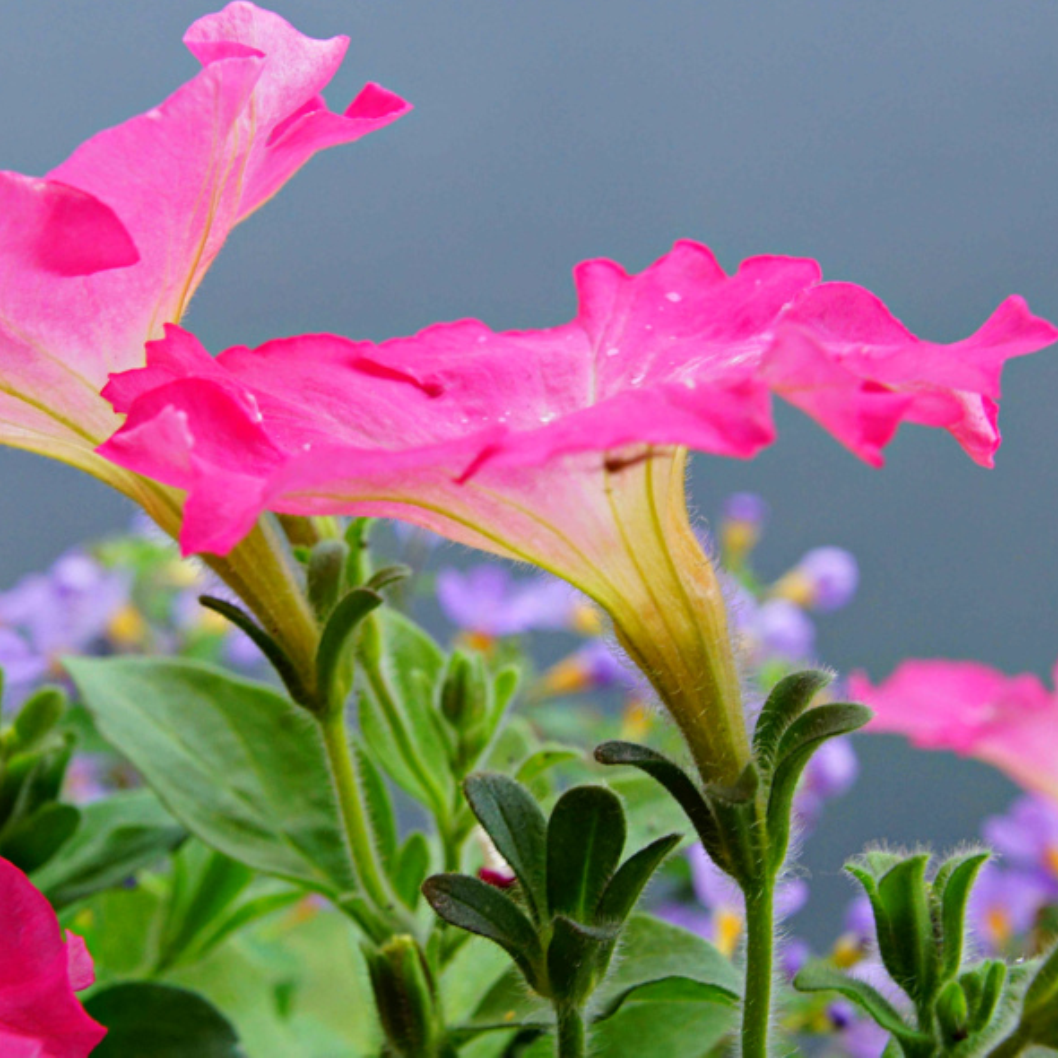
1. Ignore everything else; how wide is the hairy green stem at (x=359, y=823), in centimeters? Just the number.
0.2
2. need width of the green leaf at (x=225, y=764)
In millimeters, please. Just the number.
14
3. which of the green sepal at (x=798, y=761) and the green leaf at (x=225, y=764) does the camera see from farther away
green leaf
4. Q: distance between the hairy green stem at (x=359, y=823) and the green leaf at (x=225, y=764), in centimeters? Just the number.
2.7
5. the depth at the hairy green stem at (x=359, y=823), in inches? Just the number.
6.8
